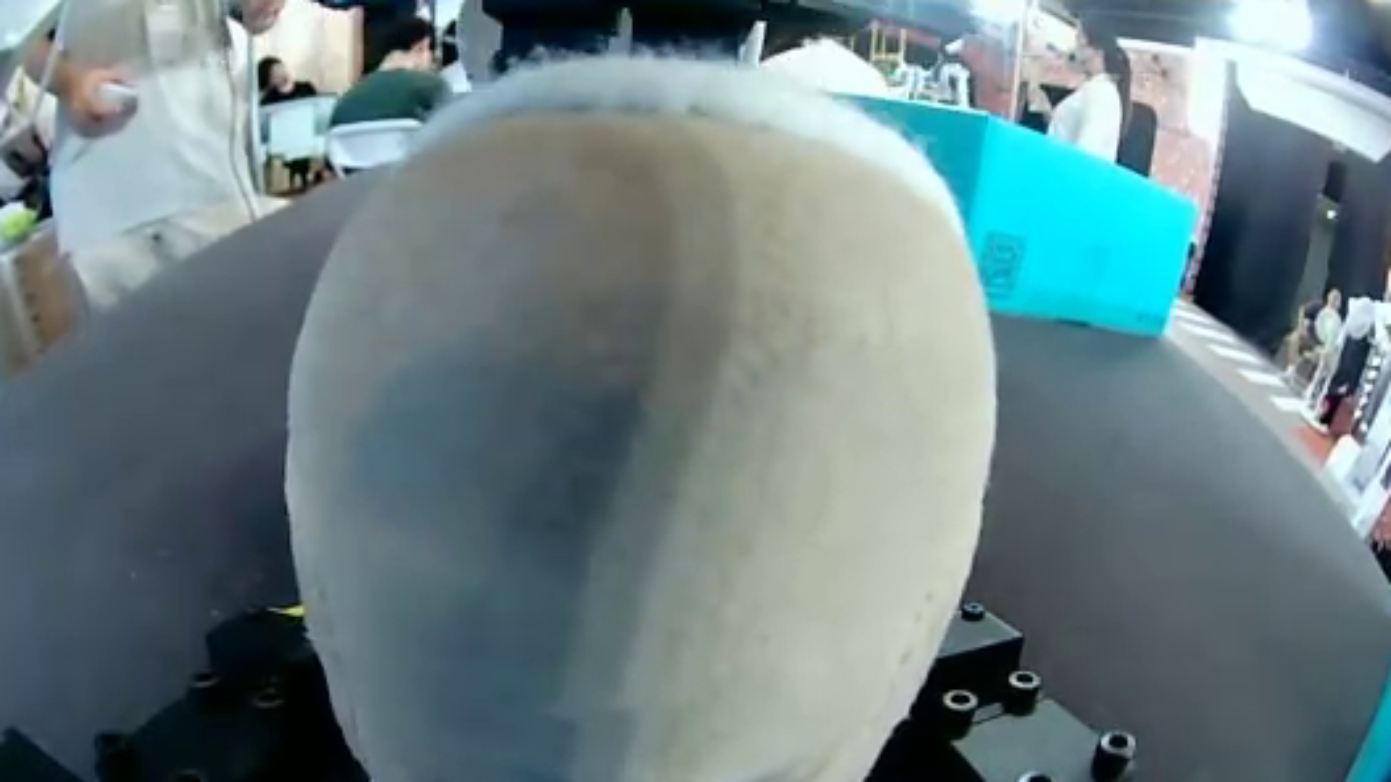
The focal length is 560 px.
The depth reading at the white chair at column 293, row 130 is 2.190m.
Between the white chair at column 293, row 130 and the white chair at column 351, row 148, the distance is 1.132m.
